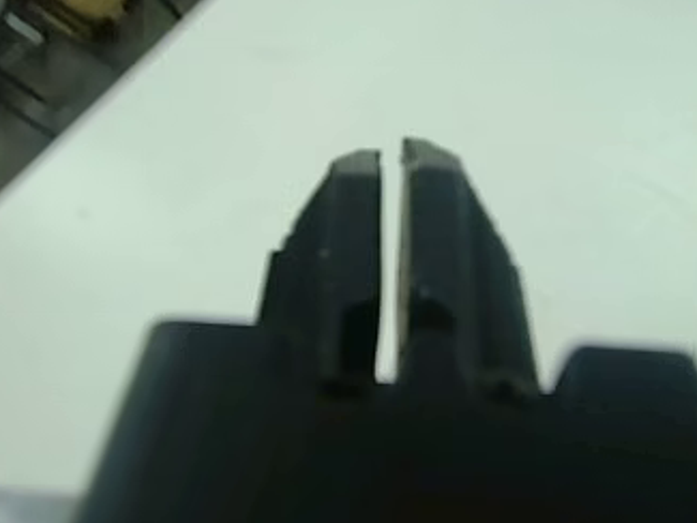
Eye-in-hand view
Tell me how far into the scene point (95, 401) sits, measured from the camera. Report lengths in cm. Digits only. 33.3
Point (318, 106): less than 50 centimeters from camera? Yes
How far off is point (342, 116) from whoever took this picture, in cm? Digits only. 30.4
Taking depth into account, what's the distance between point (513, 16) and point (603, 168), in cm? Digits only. 9.2
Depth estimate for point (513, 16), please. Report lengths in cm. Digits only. 26.3
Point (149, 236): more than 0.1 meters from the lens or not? Yes
